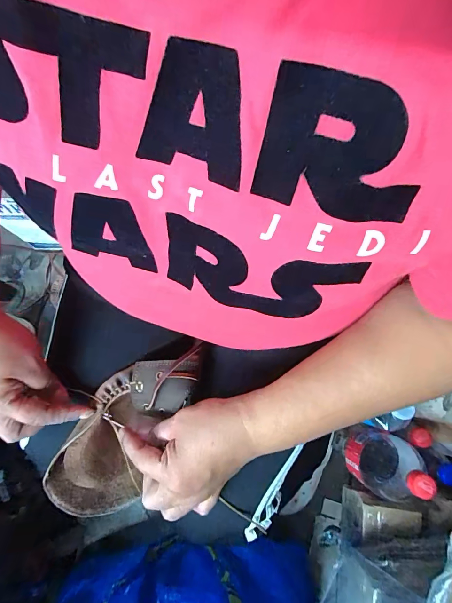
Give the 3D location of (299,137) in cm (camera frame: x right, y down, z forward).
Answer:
(3.0, -6.7, 13.6)

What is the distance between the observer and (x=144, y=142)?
16.2 cm

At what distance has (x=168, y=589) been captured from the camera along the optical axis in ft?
1.584

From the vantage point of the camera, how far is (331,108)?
0.127m

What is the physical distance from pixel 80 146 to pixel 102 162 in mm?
12

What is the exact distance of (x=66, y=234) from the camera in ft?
0.671

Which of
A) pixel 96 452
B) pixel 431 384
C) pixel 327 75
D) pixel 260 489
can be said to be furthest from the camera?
pixel 260 489

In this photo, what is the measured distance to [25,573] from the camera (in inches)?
23.26

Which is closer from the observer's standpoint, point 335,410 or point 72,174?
point 72,174

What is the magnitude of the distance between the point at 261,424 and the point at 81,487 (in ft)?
0.638

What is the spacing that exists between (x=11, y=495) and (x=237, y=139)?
78.2 centimetres

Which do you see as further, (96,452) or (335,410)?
(96,452)

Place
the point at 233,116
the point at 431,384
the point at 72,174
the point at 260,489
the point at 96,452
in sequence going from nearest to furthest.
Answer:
1. the point at 233,116
2. the point at 72,174
3. the point at 431,384
4. the point at 96,452
5. the point at 260,489

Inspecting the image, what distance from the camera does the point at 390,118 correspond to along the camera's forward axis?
0.121 m

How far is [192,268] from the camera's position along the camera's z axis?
0.642 ft

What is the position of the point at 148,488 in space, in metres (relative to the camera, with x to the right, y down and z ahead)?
(-0.067, 0.161, 0.287)

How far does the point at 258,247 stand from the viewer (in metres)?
0.162

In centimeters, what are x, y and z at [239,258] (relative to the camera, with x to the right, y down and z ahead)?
(0.7, -2.2, 17.0)

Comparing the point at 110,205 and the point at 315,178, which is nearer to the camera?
the point at 315,178

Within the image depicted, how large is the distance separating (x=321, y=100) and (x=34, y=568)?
2.710ft

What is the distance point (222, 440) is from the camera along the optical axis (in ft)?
0.863

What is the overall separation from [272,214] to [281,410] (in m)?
0.160
